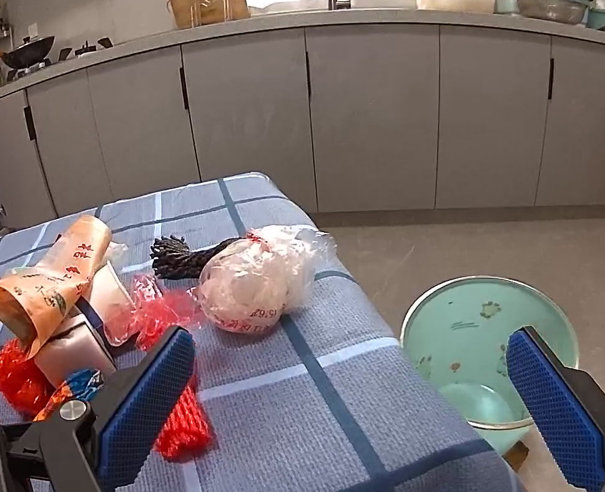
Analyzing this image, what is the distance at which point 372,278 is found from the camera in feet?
3.84

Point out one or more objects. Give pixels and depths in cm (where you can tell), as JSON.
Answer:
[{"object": "orange printed wrapper", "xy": [55, 281], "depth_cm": 24.9}, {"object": "knotted white plastic bag", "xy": [249, 290], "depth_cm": 28.0}, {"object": "green basin", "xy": [472, 331], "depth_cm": 51.5}, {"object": "red net sleeve", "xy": [183, 418]}]

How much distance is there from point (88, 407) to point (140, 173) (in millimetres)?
1481

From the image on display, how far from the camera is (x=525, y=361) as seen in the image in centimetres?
9.4

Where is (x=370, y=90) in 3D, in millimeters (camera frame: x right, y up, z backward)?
(210, 496, -1146)

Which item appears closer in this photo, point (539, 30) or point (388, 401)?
point (388, 401)

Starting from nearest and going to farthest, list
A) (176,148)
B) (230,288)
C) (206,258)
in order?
(230,288) < (206,258) < (176,148)

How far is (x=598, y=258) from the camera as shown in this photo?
3.485 ft

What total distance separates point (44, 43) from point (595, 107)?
246.8cm

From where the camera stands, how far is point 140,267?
1.370 ft

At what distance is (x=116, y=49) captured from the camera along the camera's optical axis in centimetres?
114.4

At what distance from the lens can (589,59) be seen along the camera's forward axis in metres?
0.94

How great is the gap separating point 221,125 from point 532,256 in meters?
1.16

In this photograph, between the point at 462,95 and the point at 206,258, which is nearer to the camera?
the point at 206,258

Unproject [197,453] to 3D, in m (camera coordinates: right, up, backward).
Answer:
(-0.070, -0.132, -0.215)

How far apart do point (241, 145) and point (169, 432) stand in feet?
3.90

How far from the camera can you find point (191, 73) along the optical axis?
1.18m

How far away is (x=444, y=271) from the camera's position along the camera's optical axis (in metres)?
1.15
